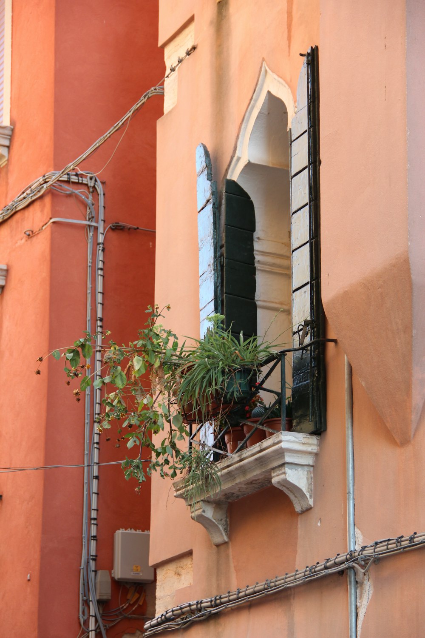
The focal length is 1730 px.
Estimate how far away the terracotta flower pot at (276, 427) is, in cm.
962.6
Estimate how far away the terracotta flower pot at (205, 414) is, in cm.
994.3
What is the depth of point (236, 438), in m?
10.066
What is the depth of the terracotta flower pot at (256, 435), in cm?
990.2
